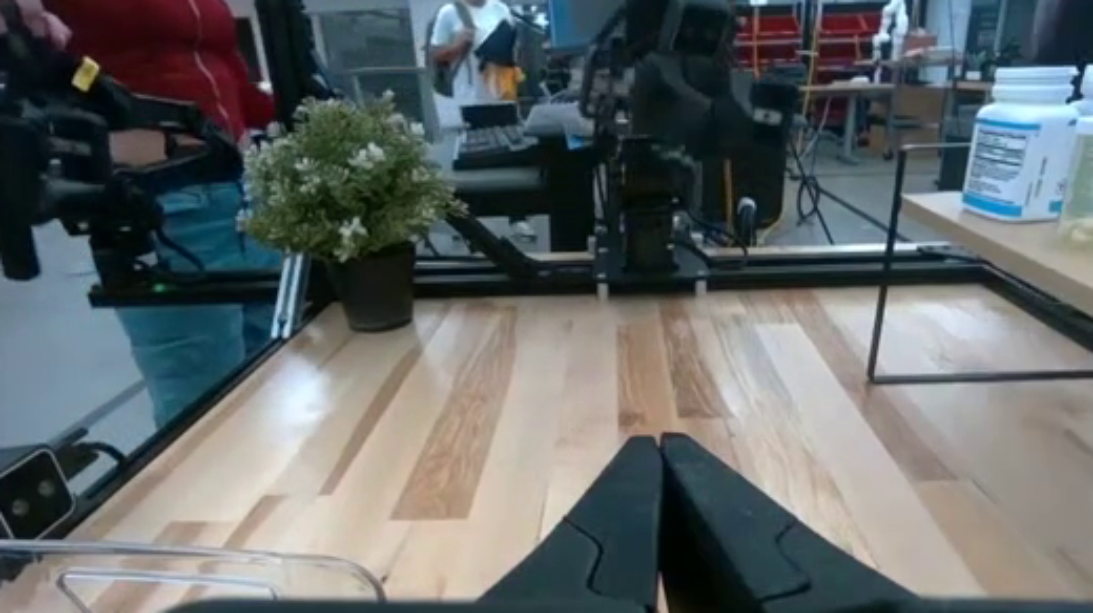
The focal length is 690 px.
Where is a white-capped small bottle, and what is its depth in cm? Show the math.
Position in the image: (1026, 122)
Opposite edges: (1008, 218), (1035, 68)
Apparent size = sqrt((1035 - 1008)^2 + (218 - 68)^2) = 152 px
Physical size ≈ 8.2 cm
Distance = focal length * physical size / apparent size = 690 * 8.2 / 152 = 37.2 cm
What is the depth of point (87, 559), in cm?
37.6
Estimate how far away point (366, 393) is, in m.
0.551
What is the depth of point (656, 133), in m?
0.536
